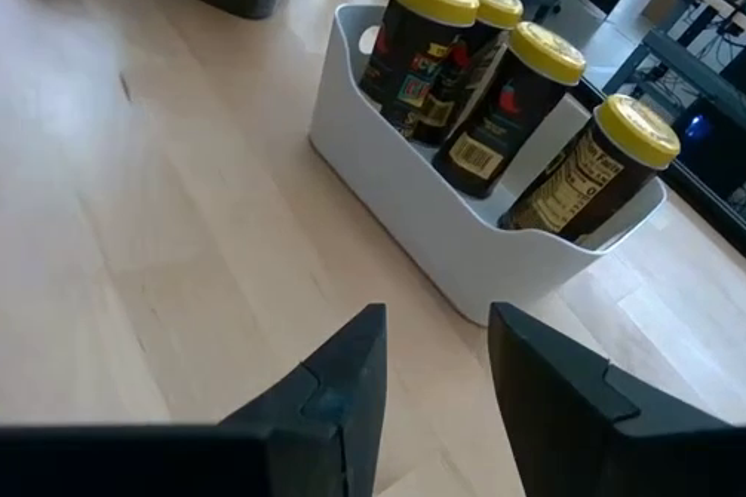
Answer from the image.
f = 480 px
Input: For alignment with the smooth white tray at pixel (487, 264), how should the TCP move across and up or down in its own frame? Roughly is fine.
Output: Right: 3 centimetres; down: 4 centimetres
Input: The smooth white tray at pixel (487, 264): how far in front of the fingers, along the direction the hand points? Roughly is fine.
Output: ~13 centimetres
